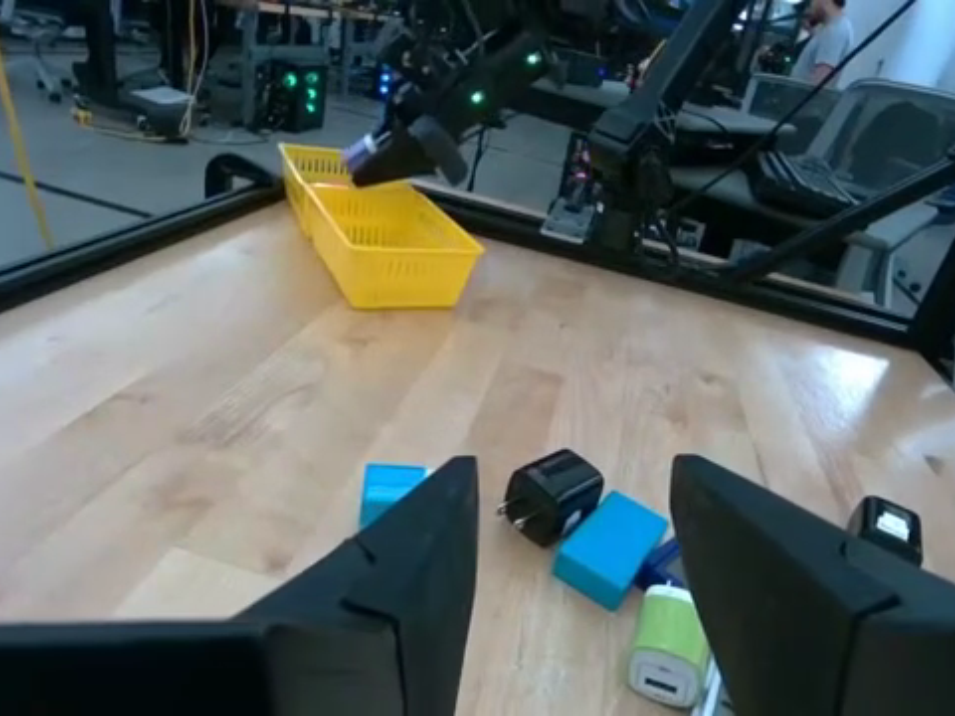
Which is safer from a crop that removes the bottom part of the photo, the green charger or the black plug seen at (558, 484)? the black plug
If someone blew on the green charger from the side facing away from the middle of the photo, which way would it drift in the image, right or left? left
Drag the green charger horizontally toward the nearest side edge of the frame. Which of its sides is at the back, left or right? left
